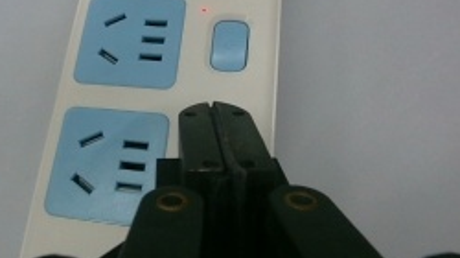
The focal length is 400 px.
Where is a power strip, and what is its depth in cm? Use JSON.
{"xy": [173, 45], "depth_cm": 13.1}
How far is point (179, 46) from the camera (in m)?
0.131
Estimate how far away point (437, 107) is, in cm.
14.9
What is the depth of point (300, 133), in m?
0.152
